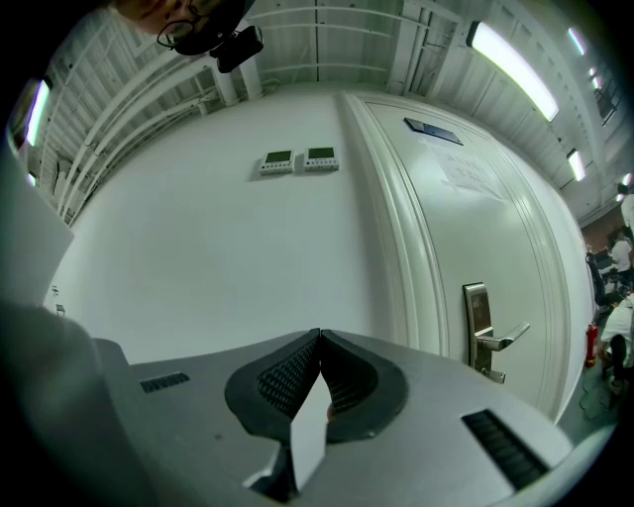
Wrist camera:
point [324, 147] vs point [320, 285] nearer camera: point [320, 285]
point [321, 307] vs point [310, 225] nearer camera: point [321, 307]
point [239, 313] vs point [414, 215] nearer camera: point [239, 313]
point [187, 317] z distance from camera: 22.8 cm
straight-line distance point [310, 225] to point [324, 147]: 25.4 cm
